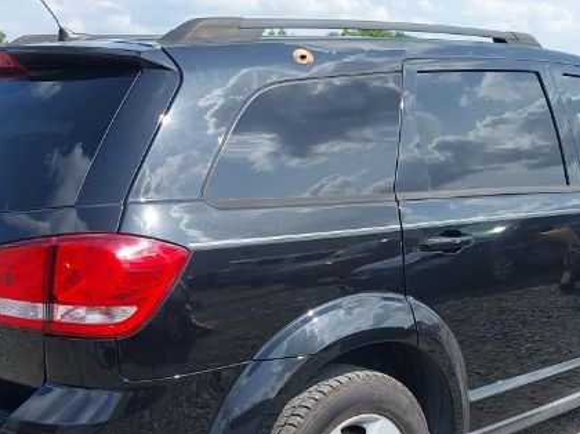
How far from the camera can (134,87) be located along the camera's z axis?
2.90m

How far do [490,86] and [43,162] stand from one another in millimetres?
1870

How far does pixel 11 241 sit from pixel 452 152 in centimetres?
168

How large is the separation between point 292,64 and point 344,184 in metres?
0.43

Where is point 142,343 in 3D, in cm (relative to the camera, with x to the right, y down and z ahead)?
(-41, 35, 264)

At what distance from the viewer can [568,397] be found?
4.04m

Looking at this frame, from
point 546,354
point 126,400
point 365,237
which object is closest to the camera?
point 126,400

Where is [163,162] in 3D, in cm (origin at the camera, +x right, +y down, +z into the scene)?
(-36, -16, 281)

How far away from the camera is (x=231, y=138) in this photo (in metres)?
2.98

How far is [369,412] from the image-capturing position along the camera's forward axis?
309cm

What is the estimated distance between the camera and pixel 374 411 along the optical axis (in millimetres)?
3093

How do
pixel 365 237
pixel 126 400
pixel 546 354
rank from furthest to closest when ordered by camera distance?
pixel 546 354
pixel 365 237
pixel 126 400

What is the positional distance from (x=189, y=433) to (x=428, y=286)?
104 cm

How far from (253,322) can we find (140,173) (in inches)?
21.4

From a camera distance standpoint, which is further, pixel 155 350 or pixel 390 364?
pixel 390 364

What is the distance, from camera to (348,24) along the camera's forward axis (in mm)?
3610

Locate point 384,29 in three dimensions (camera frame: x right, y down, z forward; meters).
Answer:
(0.37, -0.73, 3.78)

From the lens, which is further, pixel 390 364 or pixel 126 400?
pixel 390 364

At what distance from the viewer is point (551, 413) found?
3983mm

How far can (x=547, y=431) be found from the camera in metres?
4.68

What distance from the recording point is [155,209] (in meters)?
2.73

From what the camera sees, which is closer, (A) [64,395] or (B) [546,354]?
(A) [64,395]

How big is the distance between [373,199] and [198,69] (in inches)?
28.8
